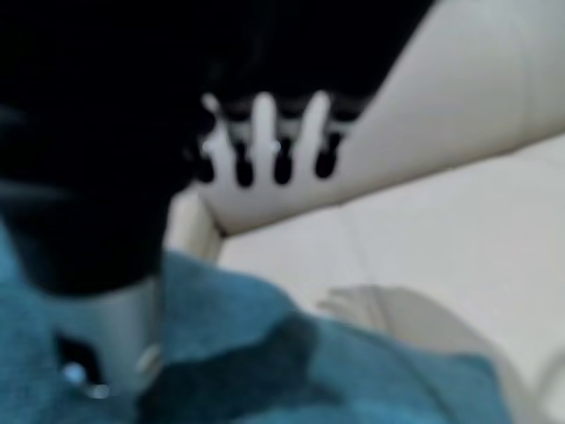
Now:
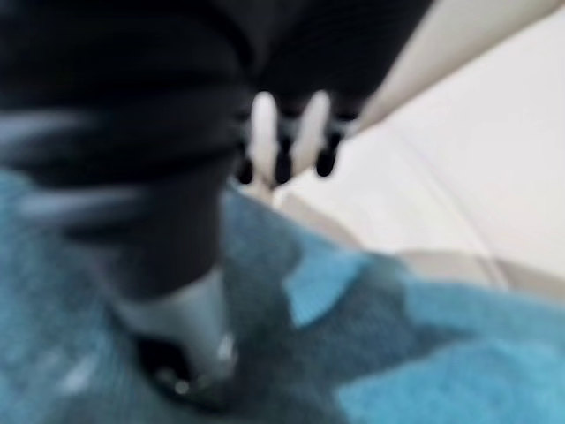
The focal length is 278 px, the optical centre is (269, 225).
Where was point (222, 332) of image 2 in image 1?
on the gripper
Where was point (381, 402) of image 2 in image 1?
out of view
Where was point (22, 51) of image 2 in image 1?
on the gripper
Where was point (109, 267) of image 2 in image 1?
on the gripper
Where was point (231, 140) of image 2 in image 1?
on the gripper
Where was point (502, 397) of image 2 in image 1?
out of view
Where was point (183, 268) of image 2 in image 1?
on the gripper
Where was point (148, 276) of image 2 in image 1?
on the gripper
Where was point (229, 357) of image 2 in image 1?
on the gripper
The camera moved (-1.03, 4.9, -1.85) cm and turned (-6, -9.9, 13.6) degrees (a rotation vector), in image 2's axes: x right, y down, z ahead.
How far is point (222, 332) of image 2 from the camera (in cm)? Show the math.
Same point in image 1: it moves with the camera, so can't triangulate
Depth by eye ≈ 8.1 cm
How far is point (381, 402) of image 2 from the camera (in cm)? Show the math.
Same point in image 1: out of view, so can't triangulate
Depth by eye ≈ 9.3 cm
